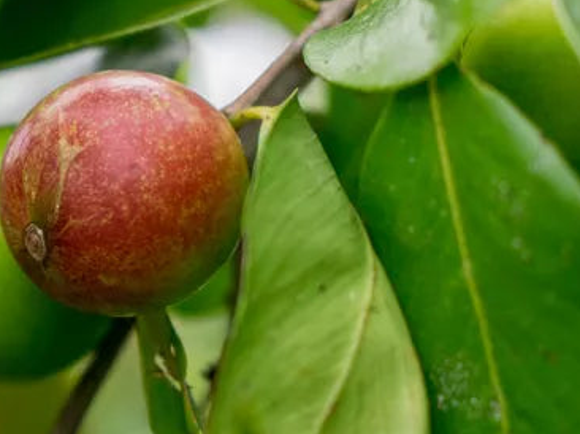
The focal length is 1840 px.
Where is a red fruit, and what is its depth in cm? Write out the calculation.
Pixel: (122, 192)
Endpoints: (11, 249), (233, 132)
Size in the image = sqrt((233 - 11)^2 + (249 - 132)^2) = 251 px
True size ≈ 2.5 cm
Depth = focal length * true size / size in the image = 1840 * 2.5 / 251 = 18.3 cm
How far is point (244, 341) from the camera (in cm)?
17.2
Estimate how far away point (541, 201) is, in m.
0.168
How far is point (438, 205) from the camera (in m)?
0.177
